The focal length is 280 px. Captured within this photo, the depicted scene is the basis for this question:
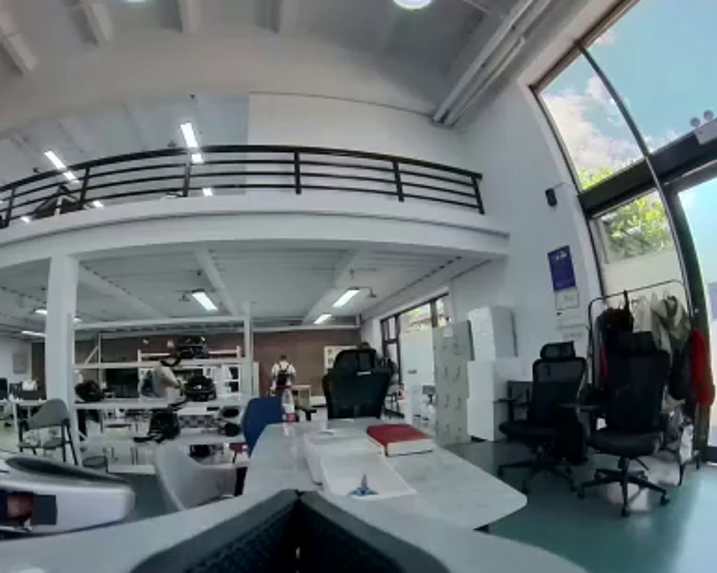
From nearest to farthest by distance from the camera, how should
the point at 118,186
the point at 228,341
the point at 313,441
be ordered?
1. the point at 313,441
2. the point at 118,186
3. the point at 228,341

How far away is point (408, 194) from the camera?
368.0 centimetres

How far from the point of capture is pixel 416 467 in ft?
2.391

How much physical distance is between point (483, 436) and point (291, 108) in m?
4.942

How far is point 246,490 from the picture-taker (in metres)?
0.548

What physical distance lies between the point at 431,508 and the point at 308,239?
8.809 feet

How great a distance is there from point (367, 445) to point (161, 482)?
610 millimetres

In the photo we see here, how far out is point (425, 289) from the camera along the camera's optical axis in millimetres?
5372

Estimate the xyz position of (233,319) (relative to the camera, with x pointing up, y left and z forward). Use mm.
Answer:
(-294, 1238, 2620)

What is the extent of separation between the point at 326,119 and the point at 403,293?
3.406 metres

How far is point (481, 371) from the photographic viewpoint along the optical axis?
3410mm

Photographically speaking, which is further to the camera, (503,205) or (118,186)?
(503,205)

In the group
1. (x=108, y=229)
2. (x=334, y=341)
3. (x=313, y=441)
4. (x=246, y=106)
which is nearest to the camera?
(x=313, y=441)

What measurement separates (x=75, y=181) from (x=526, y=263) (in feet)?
18.529

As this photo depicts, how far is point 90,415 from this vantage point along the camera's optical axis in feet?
8.003

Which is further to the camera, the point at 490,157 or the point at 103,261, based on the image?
the point at 490,157

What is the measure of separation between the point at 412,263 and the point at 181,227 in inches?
132.10

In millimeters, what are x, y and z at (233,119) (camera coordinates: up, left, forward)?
(2485, 1664, 3691)

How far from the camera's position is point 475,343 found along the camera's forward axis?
374.1cm

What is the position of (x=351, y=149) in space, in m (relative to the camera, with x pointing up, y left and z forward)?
(1.775, 0.057, 3.651)

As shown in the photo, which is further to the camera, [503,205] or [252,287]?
[252,287]

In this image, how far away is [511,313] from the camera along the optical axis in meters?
3.642

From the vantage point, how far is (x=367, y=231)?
311.7 centimetres
